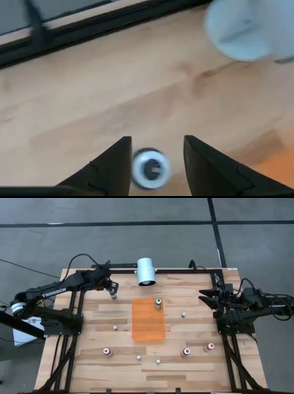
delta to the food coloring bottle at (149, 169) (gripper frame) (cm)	0.3 to the left / 4.2 down / 4.1 forward
